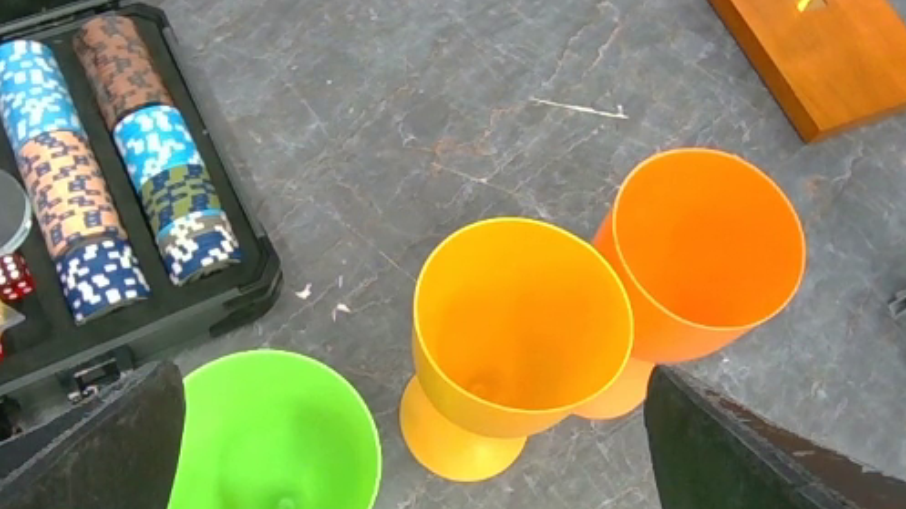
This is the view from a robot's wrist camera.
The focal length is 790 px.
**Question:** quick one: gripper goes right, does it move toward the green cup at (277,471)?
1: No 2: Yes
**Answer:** 1

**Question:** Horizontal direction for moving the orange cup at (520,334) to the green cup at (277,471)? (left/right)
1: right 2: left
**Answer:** 2

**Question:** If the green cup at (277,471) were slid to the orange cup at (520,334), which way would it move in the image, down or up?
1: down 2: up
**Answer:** 2

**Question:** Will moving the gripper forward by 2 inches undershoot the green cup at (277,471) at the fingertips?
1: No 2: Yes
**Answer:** 2

